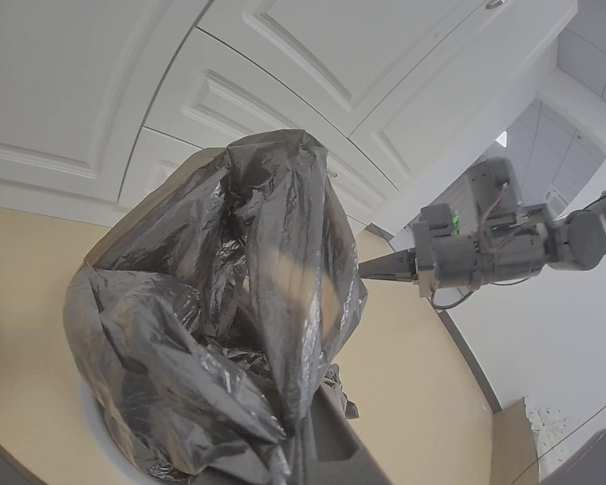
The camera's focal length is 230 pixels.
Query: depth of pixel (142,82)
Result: about 26.2 centimetres
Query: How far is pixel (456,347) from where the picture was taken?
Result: about 162.8 centimetres
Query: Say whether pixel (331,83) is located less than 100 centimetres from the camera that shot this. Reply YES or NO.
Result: YES
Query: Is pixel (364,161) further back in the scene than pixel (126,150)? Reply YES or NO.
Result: YES
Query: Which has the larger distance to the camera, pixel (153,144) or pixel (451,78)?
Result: pixel (451,78)
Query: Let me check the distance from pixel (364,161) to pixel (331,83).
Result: about 25.6 centimetres
